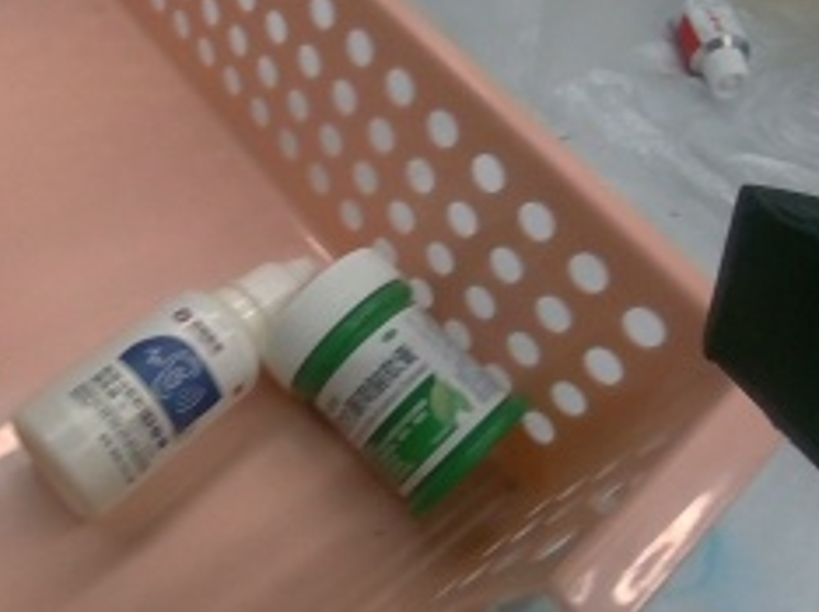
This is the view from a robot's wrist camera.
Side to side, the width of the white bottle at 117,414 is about 3 cm.
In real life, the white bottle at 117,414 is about 8 cm long.
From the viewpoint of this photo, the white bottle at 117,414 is 17 cm away.
